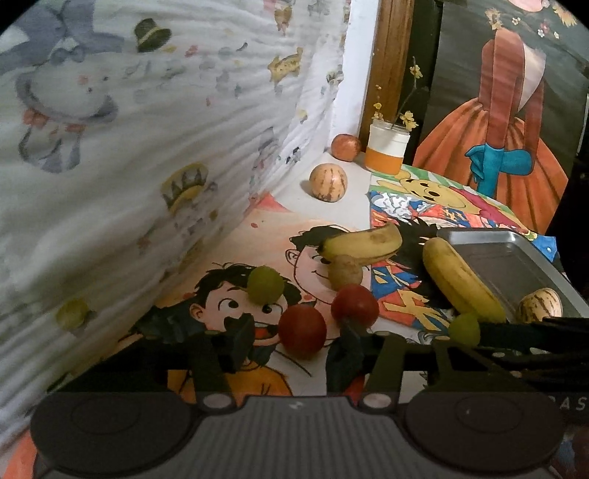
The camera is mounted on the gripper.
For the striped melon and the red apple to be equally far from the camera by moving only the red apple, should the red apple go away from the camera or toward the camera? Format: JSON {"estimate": "toward the camera"}
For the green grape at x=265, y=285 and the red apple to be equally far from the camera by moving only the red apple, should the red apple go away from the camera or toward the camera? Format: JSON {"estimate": "toward the camera"}
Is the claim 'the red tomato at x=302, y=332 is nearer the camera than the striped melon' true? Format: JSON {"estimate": "yes"}
